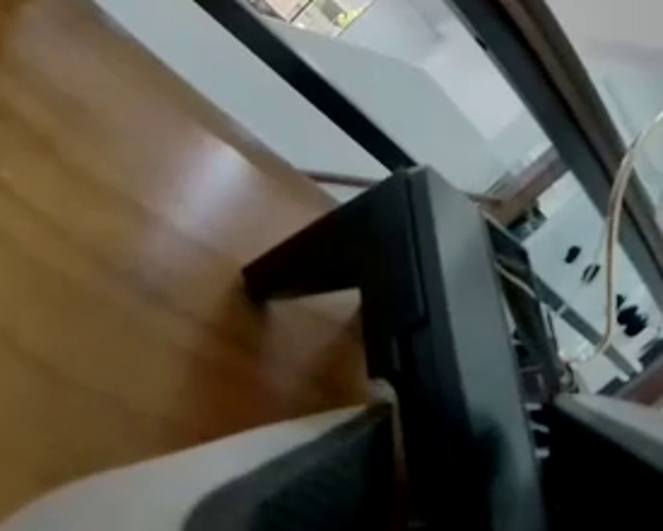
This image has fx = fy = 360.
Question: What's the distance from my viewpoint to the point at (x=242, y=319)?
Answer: 7.3 inches

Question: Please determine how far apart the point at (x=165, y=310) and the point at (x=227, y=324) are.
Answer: 1.2 inches

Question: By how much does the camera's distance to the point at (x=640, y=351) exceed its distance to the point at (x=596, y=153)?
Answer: 18.6 inches

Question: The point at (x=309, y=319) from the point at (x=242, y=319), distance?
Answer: 1.7 inches

